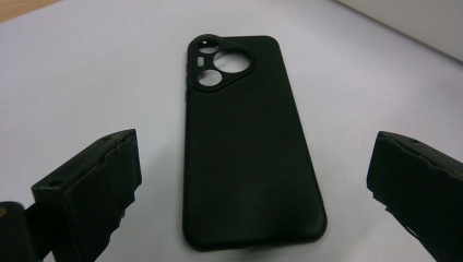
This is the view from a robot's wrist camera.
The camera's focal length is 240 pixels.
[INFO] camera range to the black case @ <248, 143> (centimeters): 15
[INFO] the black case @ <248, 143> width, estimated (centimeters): 8
